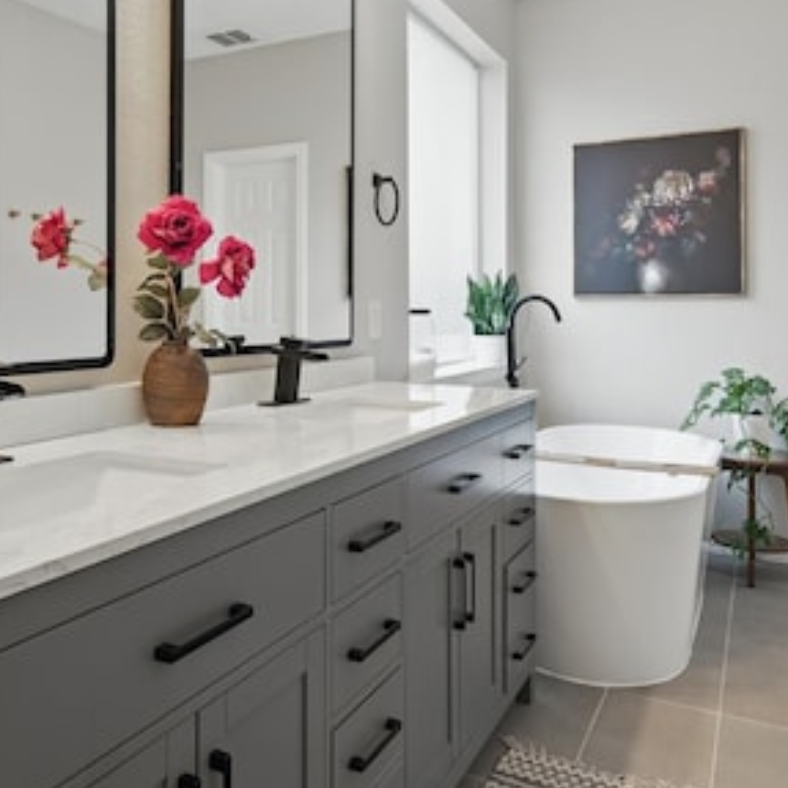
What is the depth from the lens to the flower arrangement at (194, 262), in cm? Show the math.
Opposite edges: (182, 195), (182, 344)
Actual span parallel to the image plane ≈ 30.0 cm
Apparent span = 344 - 195 = 149 px
Focal length ≈ 810 px
Distance = focal length × actual span / apparent span = 810 × 30.0 / 149 = 163.1 cm
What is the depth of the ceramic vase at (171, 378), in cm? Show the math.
Opposite edges: (175, 339), (175, 427)
Actual span parallel to the image plane ≈ 17.4 cm
Apparent span = 427 - 339 = 88 px
Distance = focal length × actual span / apparent span = 810 × 17.4 / 88 = 160.2 cm
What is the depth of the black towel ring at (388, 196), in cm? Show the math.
Opposite edges: (385, 174), (389, 227)
Actual span parallel to the image plane ≈ 17.5 cm
Apparent span = √((389 - 385)² + (227 - 174)²) = 53 px
Distance = focal length × actual span / apparent span = 810 × 17.5 / 53 = 267.5 cm
